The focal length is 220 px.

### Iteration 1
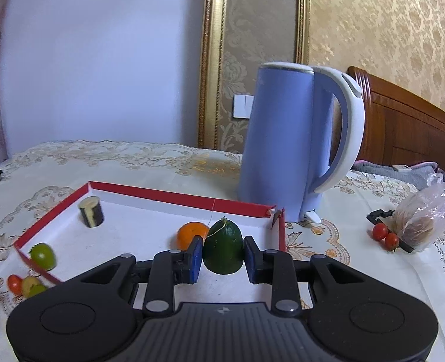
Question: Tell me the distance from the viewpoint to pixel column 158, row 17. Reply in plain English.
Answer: From the viewpoint of this photo, pixel column 158, row 17 is 71.5 cm away.

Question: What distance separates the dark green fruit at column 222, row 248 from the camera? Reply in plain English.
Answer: The estimated depth of the dark green fruit at column 222, row 248 from the camera is 12.5 cm.

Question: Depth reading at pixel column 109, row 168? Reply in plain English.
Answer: Pixel column 109, row 168 sits 46.8 cm from the camera.

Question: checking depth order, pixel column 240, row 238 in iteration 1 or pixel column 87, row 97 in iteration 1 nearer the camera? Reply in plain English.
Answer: Out of pixel column 240, row 238 in iteration 1 and pixel column 87, row 97 in iteration 1, closest to the camera is pixel column 240, row 238 in iteration 1.


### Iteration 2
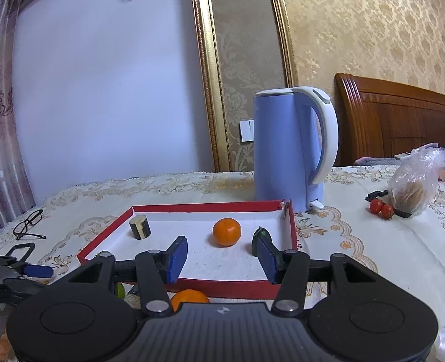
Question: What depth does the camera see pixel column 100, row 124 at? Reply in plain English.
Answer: Pixel column 100, row 124 has a depth from the camera of 99.0 cm.

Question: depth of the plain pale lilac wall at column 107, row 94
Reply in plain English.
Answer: Seen from the camera, the plain pale lilac wall at column 107, row 94 lies at a depth of 94.9 cm.

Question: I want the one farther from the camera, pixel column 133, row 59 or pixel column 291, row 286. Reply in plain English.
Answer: Between pixel column 133, row 59 and pixel column 291, row 286, the greater distance from the camera belongs to pixel column 133, row 59.

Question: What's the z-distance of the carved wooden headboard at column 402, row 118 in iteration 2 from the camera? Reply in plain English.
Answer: From the lens, the carved wooden headboard at column 402, row 118 in iteration 2 is about 87.4 cm away.


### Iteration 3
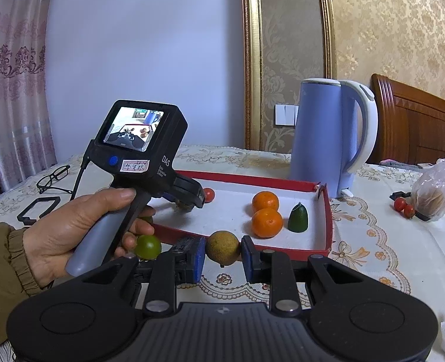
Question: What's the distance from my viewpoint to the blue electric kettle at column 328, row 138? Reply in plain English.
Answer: The blue electric kettle at column 328, row 138 appears at a camera distance of 37.6 cm.

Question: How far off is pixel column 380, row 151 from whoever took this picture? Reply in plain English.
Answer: Seen from the camera, pixel column 380, row 151 lies at a depth of 84.5 cm.

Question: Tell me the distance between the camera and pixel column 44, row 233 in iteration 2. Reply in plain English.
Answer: Seen from the camera, pixel column 44, row 233 in iteration 2 lies at a depth of 42.6 cm.


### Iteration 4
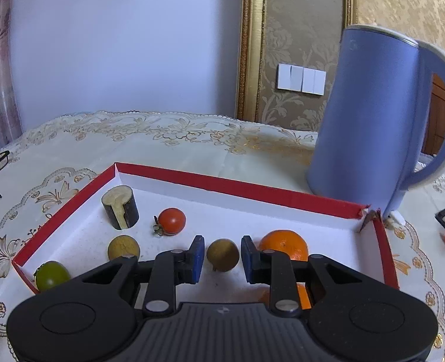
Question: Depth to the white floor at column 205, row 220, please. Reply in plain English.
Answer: The camera sees the white floor at column 205, row 220 at a depth of 22.9 cm.

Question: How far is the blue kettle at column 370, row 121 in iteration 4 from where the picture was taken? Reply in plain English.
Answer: The camera is separated from the blue kettle at column 370, row 121 in iteration 4 by 19.1 cm.

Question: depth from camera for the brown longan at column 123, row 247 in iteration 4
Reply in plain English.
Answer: In camera coordinates, the brown longan at column 123, row 247 in iteration 4 has a depth of 16.4 cm.

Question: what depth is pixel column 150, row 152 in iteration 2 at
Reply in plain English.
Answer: The distance between the lens and pixel column 150, row 152 in iteration 2 is 104.1 cm.

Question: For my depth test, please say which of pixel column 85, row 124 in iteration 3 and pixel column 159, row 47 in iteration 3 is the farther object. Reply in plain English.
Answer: From the camera's viewpoint, the farther of pixel column 85, row 124 in iteration 3 and pixel column 159, row 47 in iteration 3 is pixel column 85, row 124 in iteration 3.

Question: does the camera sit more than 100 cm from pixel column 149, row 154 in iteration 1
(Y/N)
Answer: N.

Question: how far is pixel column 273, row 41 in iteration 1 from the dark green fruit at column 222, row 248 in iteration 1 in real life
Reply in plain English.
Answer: The Euclidean distance from the dark green fruit at column 222, row 248 in iteration 1 to pixel column 273, row 41 in iteration 1 measures 84.3 cm.

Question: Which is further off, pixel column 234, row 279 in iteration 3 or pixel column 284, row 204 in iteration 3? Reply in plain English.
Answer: Of pixel column 234, row 279 in iteration 3 and pixel column 284, row 204 in iteration 3, the more distant from the viewpoint is pixel column 284, row 204 in iteration 3.

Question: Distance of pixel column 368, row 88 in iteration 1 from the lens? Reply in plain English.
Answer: The photo places pixel column 368, row 88 in iteration 1 at a depth of 76.7 cm.

